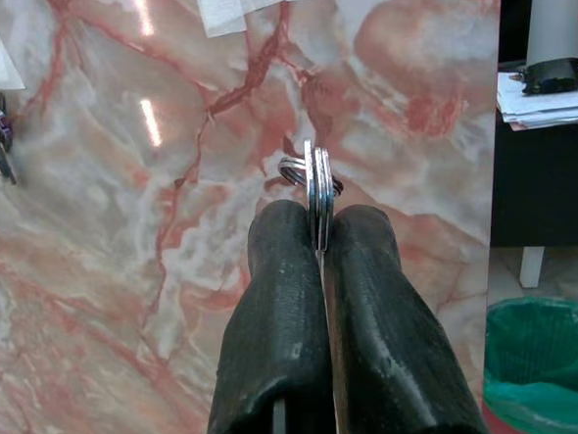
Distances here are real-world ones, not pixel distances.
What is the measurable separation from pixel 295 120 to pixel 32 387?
60.9 centimetres

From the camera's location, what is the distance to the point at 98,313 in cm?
47.5

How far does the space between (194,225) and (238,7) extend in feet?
0.621

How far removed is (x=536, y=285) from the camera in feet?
3.443

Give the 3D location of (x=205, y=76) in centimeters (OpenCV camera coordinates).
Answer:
(-6.3, -10.4, 29.4)

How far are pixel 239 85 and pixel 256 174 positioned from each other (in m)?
0.071

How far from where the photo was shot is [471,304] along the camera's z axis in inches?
12.98

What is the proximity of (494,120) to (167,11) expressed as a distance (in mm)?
236

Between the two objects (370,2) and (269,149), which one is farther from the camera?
(269,149)

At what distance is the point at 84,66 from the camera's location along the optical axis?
1.038 ft

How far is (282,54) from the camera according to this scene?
0.271 meters

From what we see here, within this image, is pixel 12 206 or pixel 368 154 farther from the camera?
pixel 12 206

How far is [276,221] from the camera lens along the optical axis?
92 millimetres

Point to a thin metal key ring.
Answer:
(312, 175)

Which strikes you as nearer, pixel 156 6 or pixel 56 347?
pixel 156 6

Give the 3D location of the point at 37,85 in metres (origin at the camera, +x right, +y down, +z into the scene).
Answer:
(-0.216, -0.113, 0.338)

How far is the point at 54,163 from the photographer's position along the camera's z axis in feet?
1.237

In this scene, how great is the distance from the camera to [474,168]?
276 millimetres
